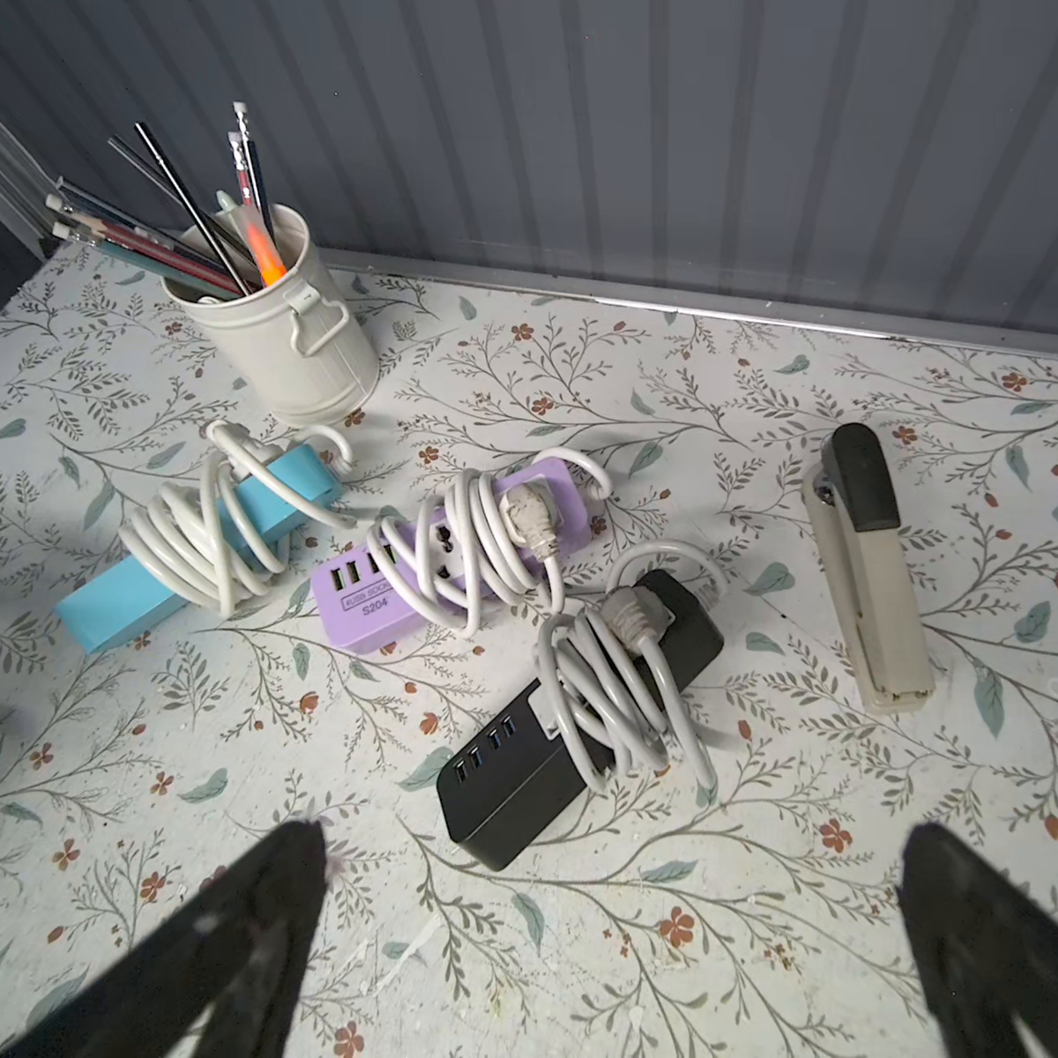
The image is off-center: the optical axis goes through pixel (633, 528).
Input: Give the position of the beige stapler in the camera frame (x right, y down, z forward), in millimeters.
Output: [129, -17, 333]
